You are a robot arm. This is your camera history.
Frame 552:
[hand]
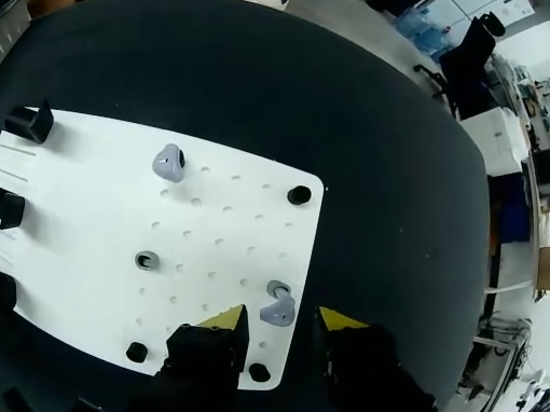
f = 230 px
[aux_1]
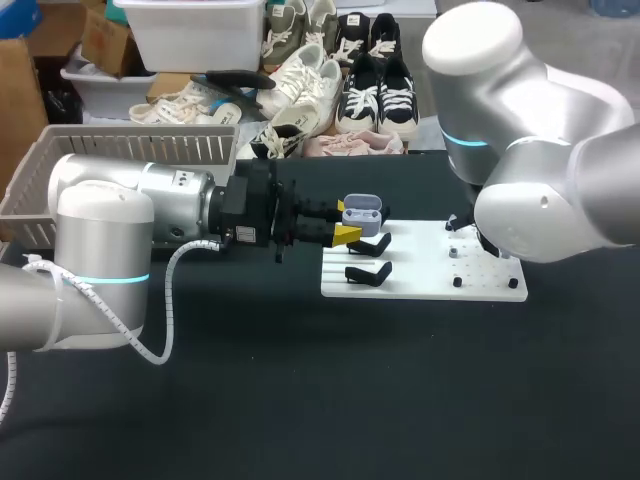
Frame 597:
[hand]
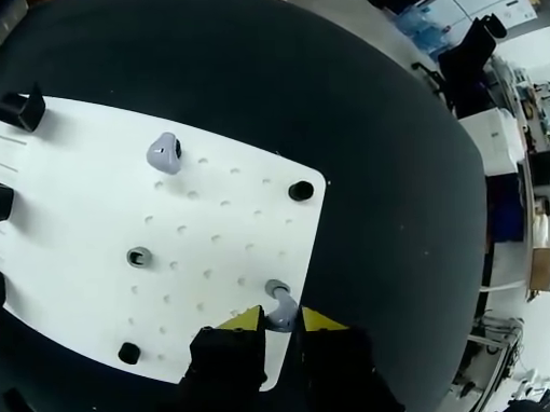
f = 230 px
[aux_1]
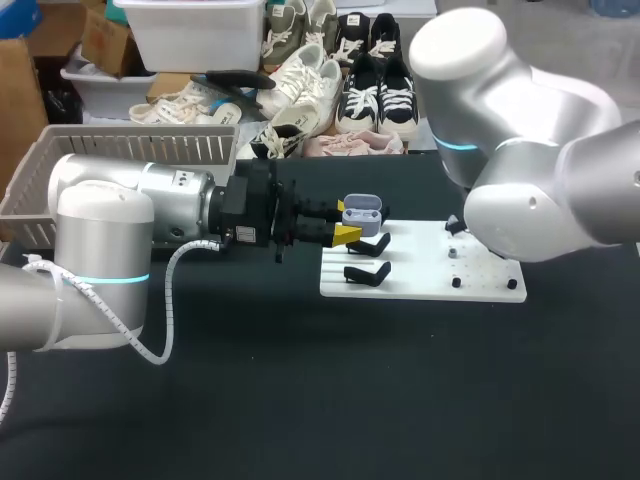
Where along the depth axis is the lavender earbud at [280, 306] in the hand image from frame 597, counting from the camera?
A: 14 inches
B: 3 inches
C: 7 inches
B
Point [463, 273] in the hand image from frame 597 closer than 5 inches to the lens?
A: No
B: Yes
A
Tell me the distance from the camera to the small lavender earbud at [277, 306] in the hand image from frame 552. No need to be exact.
4 inches.
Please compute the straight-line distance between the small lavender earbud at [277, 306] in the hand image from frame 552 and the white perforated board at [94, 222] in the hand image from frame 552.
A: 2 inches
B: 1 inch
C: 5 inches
C
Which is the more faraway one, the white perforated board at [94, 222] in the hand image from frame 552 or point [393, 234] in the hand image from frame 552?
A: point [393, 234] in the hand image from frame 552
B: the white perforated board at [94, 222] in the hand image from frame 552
A
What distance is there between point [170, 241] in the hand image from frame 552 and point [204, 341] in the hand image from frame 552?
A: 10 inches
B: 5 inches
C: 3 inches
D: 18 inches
C
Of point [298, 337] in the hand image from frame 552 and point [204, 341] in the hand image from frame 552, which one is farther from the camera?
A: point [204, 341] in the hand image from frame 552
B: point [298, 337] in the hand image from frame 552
B
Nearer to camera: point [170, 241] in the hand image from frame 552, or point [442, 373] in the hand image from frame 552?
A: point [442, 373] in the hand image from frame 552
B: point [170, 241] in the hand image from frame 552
B
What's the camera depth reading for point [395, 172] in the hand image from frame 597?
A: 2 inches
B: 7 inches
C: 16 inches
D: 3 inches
B
